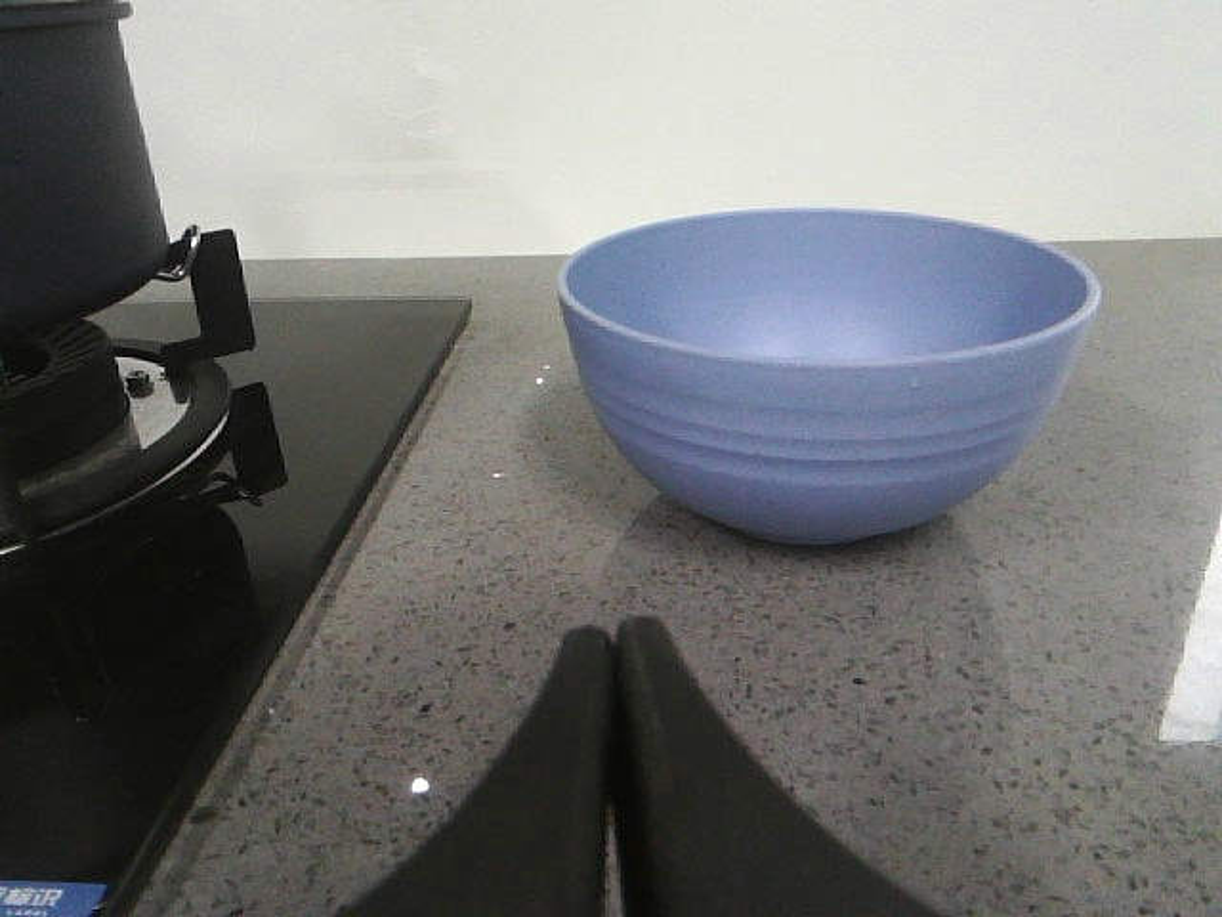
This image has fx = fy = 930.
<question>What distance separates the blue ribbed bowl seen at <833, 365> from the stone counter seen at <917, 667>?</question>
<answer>I'd say 0.078 metres.</answer>
